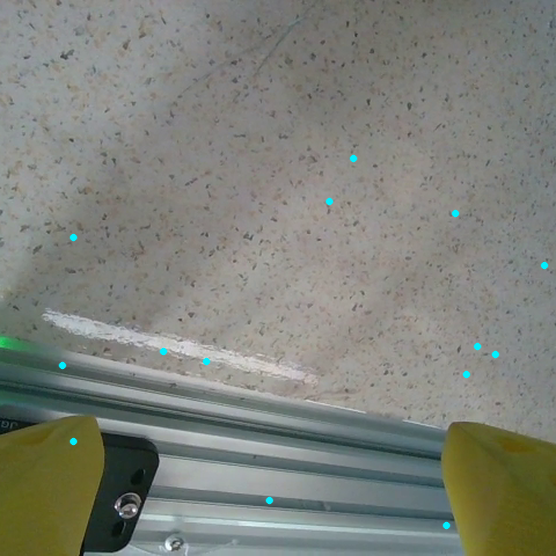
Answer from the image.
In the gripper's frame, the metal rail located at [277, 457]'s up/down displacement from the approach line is 17cm down.
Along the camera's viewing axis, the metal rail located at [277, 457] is 30cm out.
